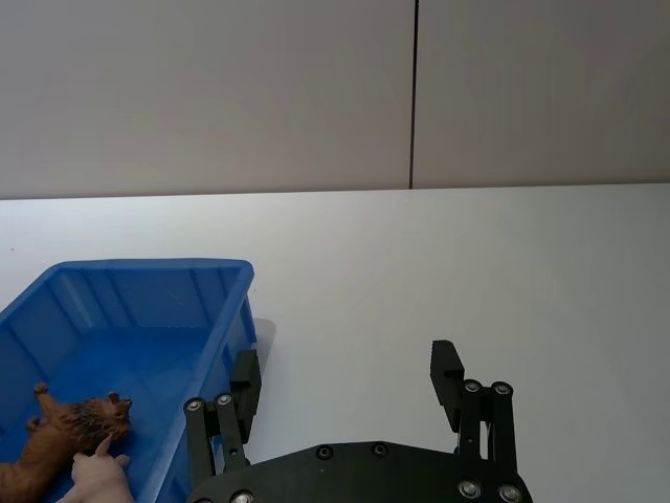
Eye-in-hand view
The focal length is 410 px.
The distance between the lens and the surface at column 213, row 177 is 60.7cm.
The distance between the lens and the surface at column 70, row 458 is 26.6cm.
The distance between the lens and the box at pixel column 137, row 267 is 34.2cm.
